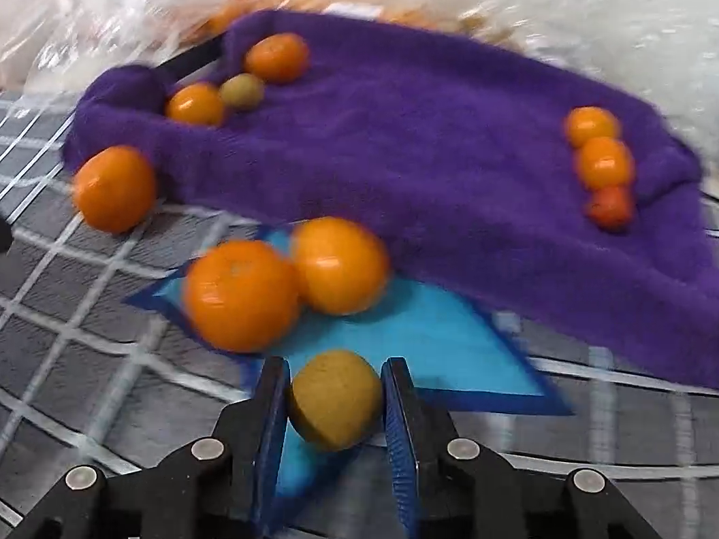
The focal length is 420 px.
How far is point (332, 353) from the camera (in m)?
0.114
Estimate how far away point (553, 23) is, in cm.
28.5
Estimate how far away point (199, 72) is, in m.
0.258
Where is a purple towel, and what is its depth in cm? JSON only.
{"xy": [430, 139], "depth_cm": 22.7}
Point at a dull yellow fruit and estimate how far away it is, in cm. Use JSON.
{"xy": [336, 397], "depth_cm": 10.4}
